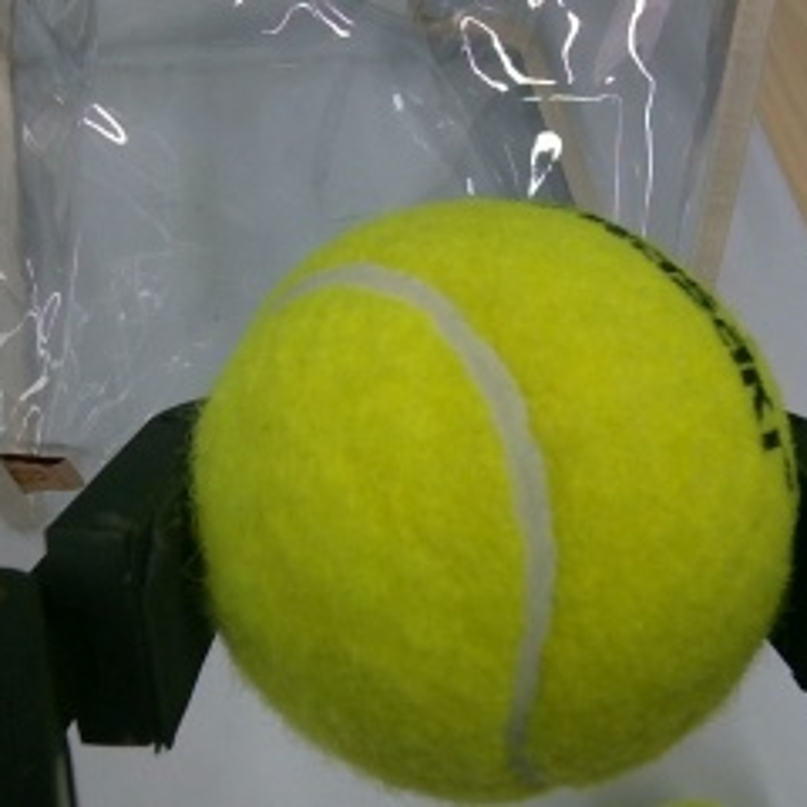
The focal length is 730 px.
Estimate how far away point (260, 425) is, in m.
0.07
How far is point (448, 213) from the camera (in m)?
0.08
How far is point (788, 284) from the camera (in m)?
0.34
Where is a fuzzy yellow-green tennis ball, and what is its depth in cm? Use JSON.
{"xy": [495, 465], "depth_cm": 6.1}
